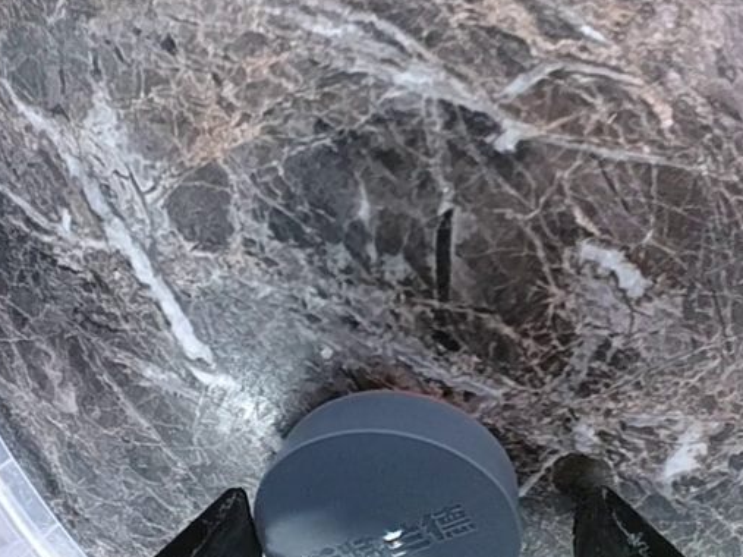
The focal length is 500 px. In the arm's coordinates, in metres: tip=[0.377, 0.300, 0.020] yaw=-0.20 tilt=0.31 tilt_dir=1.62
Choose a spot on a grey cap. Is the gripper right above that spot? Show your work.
Grey cap: pixel (386, 515)
Spot straight below the gripper: (417, 518)
Error right in the picture ≈ -0.004 m
Error up in the picture ≈ 0.010 m
Picture right, in the arm's axes = (cos(yaw), sin(yaw)) = (cos(-0.20), sin(-0.20)) = (0.980, -0.199)
Picture up, in the arm's axes = (-sin(yaw), cos(yaw)) = (0.199, 0.980)
Move = error right × picture right + error up × picture up = -0.004 × (0.980, -0.199) + 0.010 × (0.199, 0.980) = (-0.002, 0.011) m
New position = tip + move = (0.377, 0.300) + (-0.002, 0.011) = (0.375, 0.311) m
Distance to move = √((-0.002)² + 0.011²) = 0.011 m
Lined up (within 0.02 m)? 0.011 < 0.02, so yes
